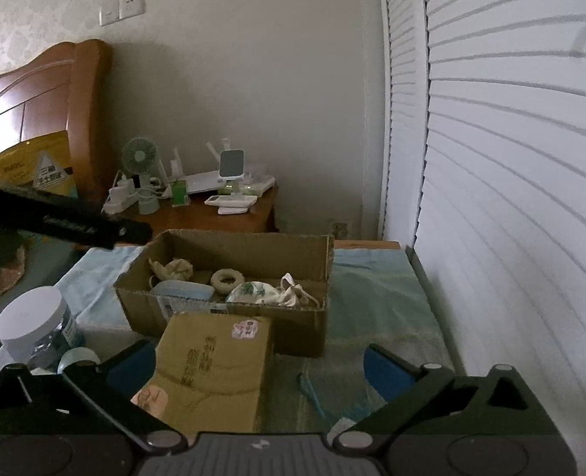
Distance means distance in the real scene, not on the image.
Distance from point [142, 268] to point [371, 33]? -> 865 mm.
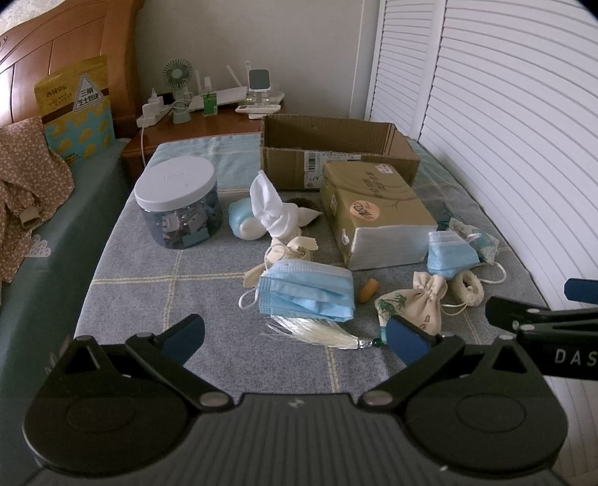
Distance from point [241, 63] to point [314, 108]? -> 341 mm.
